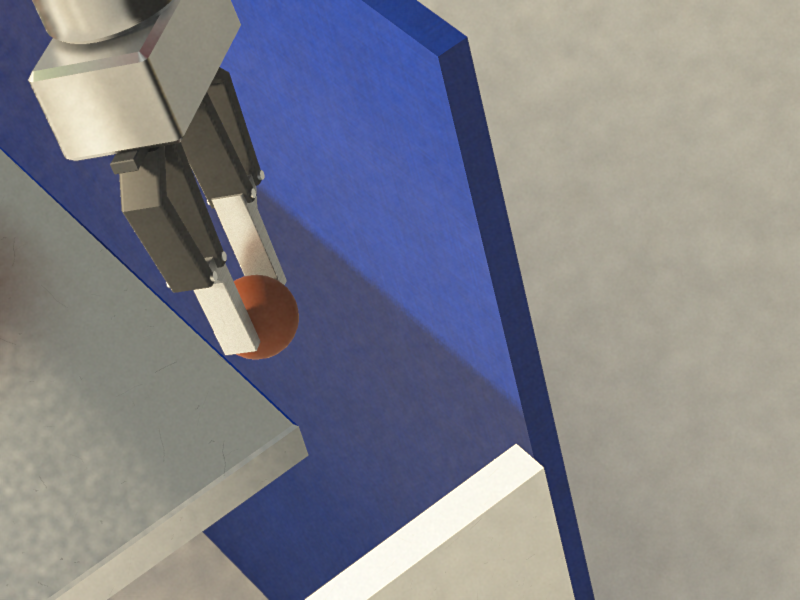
(1) Depth to point (237, 319), please.
Solution: About 117.4 cm from the camera.
(2) What's the depth to point (611, 430)?
Solution: Its depth is about 251.9 cm.
(3) Give the 3D distance separating point (215, 3) and point (199, 279).
Solution: Close to 12.3 cm.
(4) Does point (770, 549) sit beyond the 100 cm mark from the camera? Yes or no?
Solution: Yes
(5) What's the distance from my viewpoint to point (133, 21)?
Solution: Somewhere near 108.8 cm.
(6) Please report the distance between the lens and point (267, 276).
Solution: That's 120.6 cm.
(7) At what distance from the camera does point (215, 3) appear?
Solution: I'd say 114.2 cm.
(8) i need the depth for point (199, 279)
Solution: It's about 114.2 cm away.
